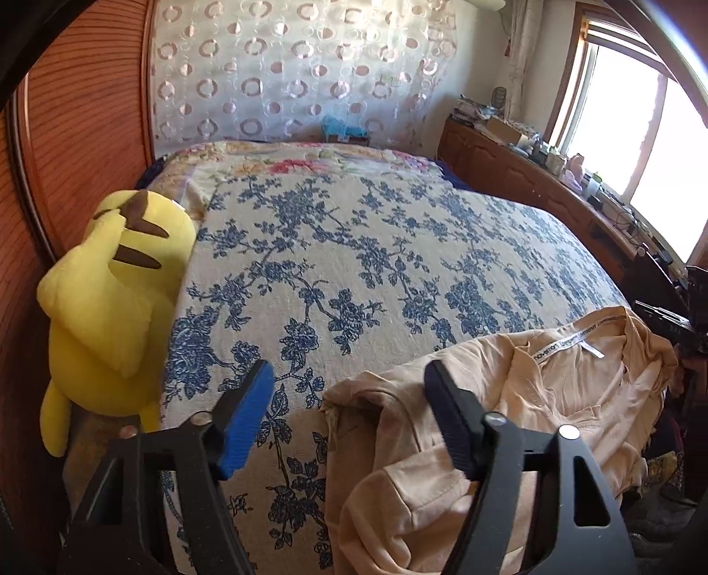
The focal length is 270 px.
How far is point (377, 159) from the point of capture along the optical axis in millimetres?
1172

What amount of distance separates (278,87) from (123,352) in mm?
1896

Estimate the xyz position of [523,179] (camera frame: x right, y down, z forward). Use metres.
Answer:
(1.076, -0.727, 1.316)

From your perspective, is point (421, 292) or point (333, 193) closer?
point (421, 292)

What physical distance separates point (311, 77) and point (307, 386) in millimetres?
2006

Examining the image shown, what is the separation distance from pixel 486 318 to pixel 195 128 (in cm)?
206.2

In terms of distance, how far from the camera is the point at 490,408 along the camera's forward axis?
0.146 metres

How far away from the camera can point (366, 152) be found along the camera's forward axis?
119.4cm

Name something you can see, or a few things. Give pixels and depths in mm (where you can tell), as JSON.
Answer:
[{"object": "yellow plush toy", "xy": [115, 301], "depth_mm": 234}, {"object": "beige T-shirt", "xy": [553, 398], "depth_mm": 147}, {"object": "blue floral cover", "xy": [376, 266], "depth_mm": 229}, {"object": "wooden wardrobe", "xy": [67, 133]}]

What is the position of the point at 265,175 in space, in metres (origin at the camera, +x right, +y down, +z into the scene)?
(-0.109, -0.160, 0.321)

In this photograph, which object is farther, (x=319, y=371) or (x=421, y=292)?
(x=421, y=292)

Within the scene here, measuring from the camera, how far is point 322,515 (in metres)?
0.102

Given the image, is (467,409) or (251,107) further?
(251,107)

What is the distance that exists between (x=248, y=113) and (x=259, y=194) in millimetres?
1747

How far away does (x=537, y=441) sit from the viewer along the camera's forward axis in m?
0.061

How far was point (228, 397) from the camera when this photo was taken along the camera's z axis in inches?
3.32

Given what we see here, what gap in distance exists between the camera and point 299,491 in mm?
110

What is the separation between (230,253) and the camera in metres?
0.214
